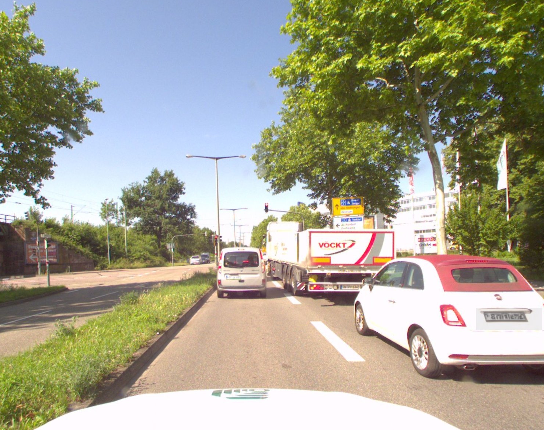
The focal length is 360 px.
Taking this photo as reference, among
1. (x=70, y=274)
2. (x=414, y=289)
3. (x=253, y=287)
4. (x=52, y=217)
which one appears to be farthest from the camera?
(x=52, y=217)

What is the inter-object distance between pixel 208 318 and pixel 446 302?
5.42 metres

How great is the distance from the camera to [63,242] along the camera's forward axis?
45719 millimetres

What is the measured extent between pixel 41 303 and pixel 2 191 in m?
8.58

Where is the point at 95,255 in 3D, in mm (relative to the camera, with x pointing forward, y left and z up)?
(48922, 25821, -5788)

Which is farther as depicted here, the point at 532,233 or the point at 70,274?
the point at 70,274

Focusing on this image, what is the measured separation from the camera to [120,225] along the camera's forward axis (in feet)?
202

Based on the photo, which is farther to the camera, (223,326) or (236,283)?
(236,283)

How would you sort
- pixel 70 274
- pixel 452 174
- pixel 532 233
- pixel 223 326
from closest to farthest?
pixel 223 326 → pixel 452 174 → pixel 532 233 → pixel 70 274

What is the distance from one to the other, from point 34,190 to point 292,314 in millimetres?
18353

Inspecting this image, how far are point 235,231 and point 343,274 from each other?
55435mm

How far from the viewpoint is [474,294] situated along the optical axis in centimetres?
450

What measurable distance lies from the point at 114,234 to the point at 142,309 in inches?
2311

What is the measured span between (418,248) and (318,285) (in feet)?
109

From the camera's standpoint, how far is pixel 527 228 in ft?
61.2

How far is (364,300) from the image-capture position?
21.4 ft

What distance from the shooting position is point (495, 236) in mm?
23016

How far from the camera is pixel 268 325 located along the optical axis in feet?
24.6

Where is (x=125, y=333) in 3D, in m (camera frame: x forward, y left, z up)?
(5.38, 2.39, -1.88)

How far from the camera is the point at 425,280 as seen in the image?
4.81m

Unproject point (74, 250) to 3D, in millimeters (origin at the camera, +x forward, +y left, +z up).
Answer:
(45929, 27250, -4811)

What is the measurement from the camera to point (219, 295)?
1226 cm

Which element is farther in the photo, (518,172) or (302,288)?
(518,172)
